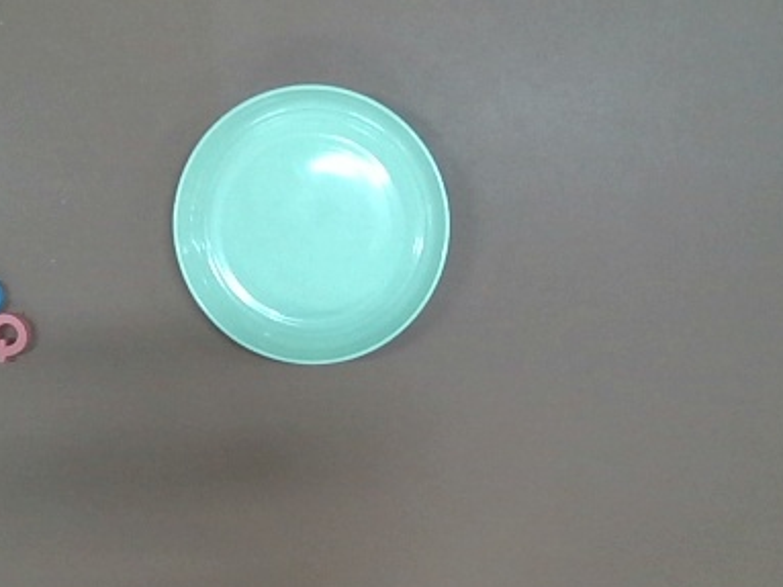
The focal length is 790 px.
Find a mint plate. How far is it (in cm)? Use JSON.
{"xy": [311, 223], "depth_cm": 58.8}
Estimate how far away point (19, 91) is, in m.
0.577
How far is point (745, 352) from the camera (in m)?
0.603
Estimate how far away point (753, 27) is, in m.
0.559
